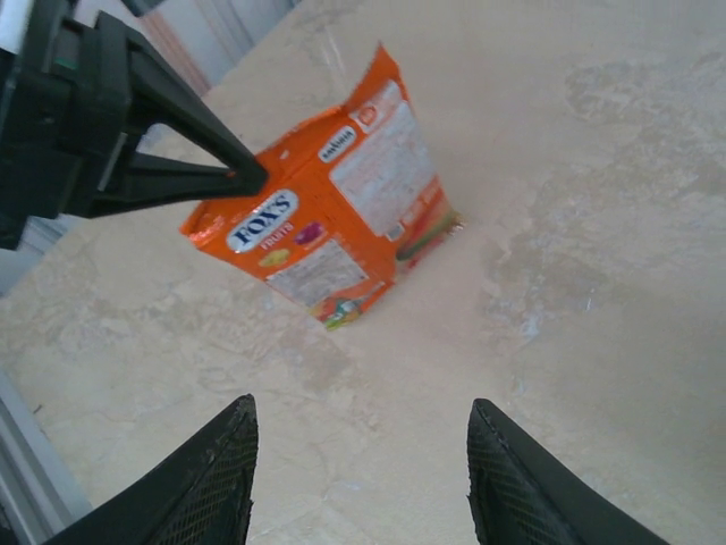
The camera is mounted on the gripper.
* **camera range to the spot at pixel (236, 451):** 82 millimetres.
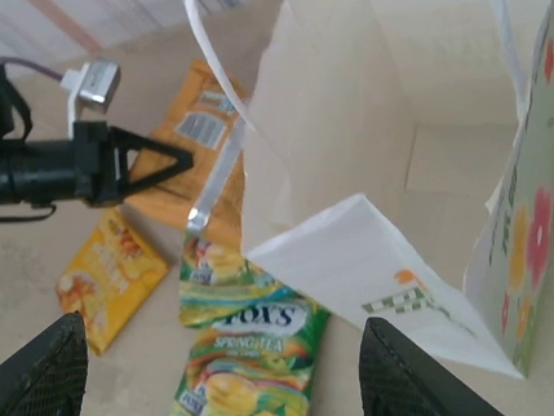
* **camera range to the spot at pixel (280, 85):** 262 millimetres.
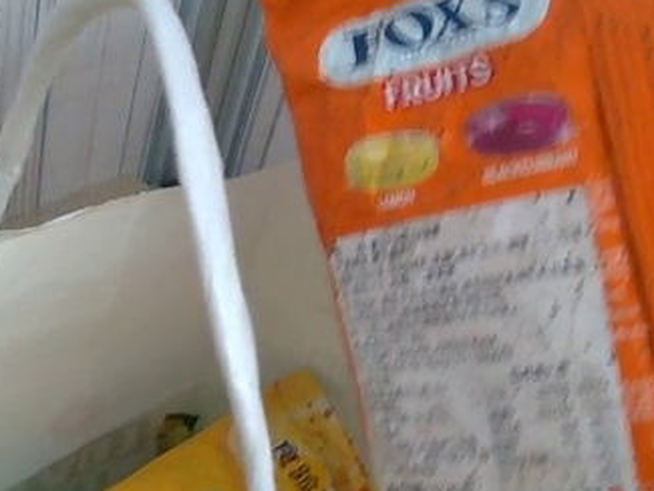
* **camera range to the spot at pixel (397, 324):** 151 millimetres.
